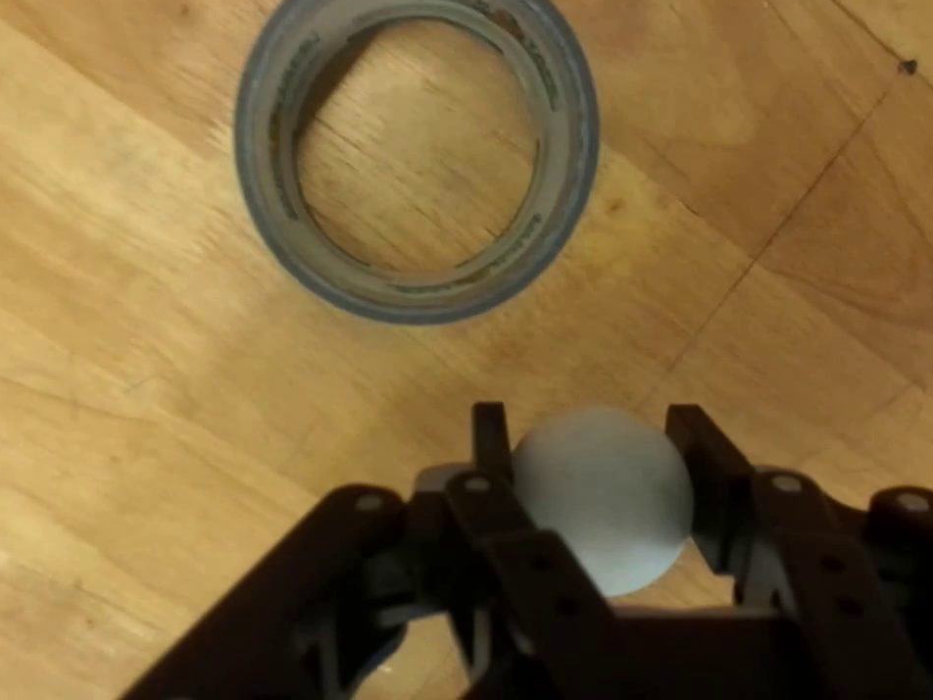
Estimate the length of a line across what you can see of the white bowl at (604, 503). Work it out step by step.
Physical size ≈ 3.9 cm
Edges: (543, 419), (675, 558)
Size in pixels = √((675 - 543)² + (558 - 419)²) = 192 px
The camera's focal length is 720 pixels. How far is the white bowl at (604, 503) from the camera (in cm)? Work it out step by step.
Depth = focal length × physical size / size in pixels = 720 × 3.9 / 192 = 14.6 cm
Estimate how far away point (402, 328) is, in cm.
23.9
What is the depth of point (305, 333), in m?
0.237
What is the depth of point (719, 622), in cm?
9.5
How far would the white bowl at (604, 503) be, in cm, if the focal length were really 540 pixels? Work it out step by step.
Depth = focal length × physical size / size in pixels = 540 × 3.9 / 192 = 11.0 cm
